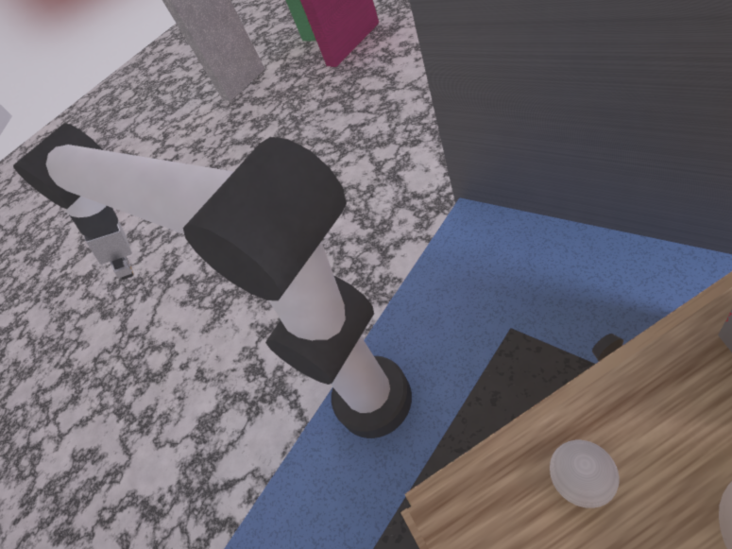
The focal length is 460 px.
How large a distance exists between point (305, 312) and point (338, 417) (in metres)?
0.256

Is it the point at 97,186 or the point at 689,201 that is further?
the point at 689,201

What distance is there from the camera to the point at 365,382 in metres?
0.536

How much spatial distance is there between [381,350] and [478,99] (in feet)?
1.251

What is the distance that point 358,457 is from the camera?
0.593 m

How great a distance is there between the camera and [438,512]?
31.1 centimetres

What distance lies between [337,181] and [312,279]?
0.082 metres

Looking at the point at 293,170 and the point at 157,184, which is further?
the point at 157,184

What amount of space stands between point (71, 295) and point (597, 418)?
2.413 metres

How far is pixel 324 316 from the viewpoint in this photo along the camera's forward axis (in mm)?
415

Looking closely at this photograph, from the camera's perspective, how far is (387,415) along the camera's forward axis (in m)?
0.578

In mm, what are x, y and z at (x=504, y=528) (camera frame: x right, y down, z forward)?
(89, 163, 293)

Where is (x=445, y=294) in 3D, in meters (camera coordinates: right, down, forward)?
(0.122, 0.031, 0.706)

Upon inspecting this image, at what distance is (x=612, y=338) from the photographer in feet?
1.291

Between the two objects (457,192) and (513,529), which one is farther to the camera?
(457,192)

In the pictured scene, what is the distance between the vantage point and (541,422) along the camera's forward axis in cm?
32.5

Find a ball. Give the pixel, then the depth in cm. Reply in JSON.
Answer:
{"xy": [584, 473], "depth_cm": 26.5}

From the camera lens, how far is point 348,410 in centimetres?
59.9
